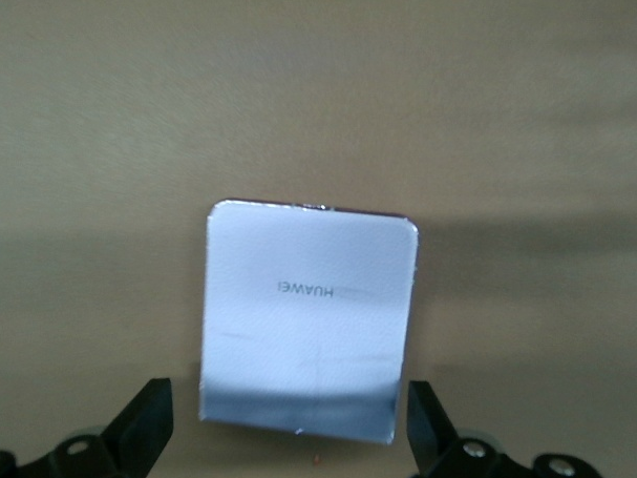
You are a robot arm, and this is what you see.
Q: At what distance from the camera does the phone at (x=309, y=320) appear?
A: Around 14.7 centimetres
Q: Let me know the depth of the point at (x=172, y=148).
A: Around 15.7 centimetres
Q: Looking at this photo, what's the depth of the point at (x=597, y=67)?
A: Around 14.9 centimetres
Q: Checking: how far is the point at (x=204, y=102) from my camera right now?
A: Around 15.5 centimetres
